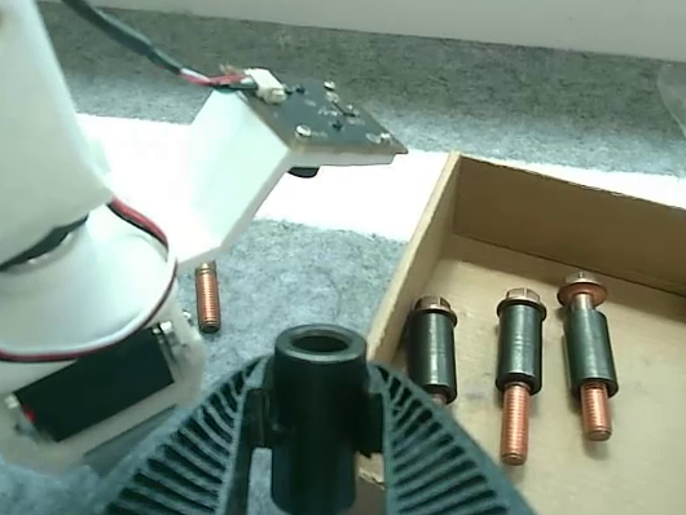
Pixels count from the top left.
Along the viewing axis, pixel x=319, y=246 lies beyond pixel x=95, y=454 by 15 cm.
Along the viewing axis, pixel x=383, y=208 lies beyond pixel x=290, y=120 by 17 cm.
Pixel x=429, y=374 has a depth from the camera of 22 cm.
